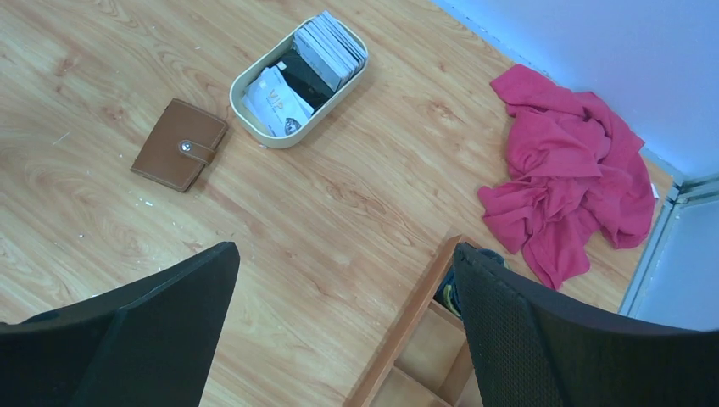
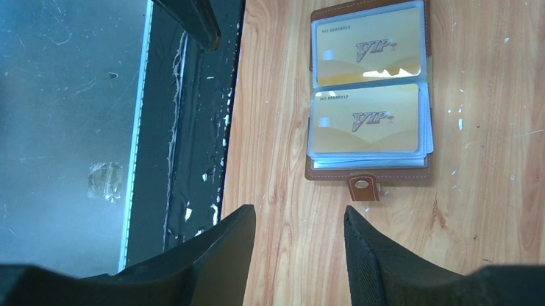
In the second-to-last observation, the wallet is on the left.
